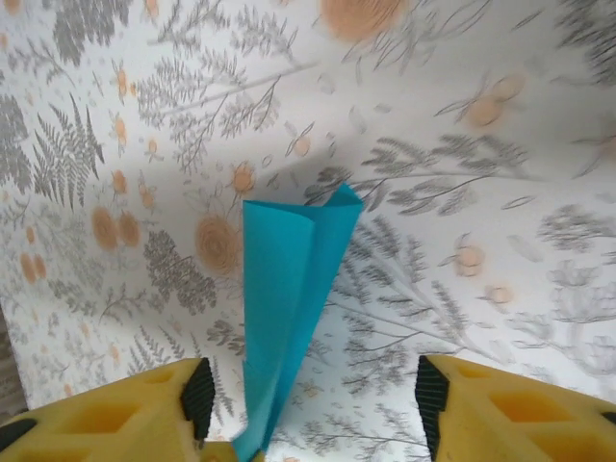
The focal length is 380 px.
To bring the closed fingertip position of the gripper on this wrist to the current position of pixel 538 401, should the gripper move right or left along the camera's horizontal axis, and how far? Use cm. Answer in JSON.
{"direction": "right", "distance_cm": 4.2}

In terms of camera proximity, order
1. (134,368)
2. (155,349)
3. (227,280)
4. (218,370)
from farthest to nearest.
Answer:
(134,368) > (155,349) > (218,370) > (227,280)

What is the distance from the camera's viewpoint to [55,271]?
42.0 centimetres

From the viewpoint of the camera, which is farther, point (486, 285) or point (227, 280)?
point (227, 280)

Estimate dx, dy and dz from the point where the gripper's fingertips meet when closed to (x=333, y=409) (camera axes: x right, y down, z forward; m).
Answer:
(0.012, 0.072, 0.132)

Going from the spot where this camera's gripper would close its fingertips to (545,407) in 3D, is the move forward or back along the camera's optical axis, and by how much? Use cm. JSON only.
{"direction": "back", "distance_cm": 2.4}

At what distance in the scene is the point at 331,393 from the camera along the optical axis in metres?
0.224

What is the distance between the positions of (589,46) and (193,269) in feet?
0.820

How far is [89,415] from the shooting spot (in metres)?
0.069

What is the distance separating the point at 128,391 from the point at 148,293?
0.265 metres

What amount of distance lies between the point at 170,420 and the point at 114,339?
0.352 metres

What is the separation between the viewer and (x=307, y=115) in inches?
7.63

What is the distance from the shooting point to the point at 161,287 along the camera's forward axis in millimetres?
303

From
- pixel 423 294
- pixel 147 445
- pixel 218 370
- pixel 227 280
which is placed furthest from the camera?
pixel 218 370

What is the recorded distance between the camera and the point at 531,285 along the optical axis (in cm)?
15.1

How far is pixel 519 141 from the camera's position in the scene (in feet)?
0.470

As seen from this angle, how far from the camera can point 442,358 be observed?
85 millimetres

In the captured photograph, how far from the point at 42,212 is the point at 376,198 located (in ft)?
1.292

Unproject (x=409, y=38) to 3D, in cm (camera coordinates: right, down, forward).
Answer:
(4.2, -8.1, 15.8)

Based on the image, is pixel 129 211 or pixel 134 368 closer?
pixel 129 211

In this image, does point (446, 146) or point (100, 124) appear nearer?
point (446, 146)

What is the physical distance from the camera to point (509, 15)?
13.7 cm

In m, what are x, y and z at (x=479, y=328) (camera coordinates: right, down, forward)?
(0.075, 0.044, 0.166)

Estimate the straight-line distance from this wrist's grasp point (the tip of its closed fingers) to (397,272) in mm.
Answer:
100

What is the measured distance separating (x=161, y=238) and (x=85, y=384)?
277mm

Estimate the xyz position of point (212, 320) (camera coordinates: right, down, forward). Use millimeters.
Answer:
(-72, 65, 275)

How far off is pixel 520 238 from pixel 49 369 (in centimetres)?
58.5
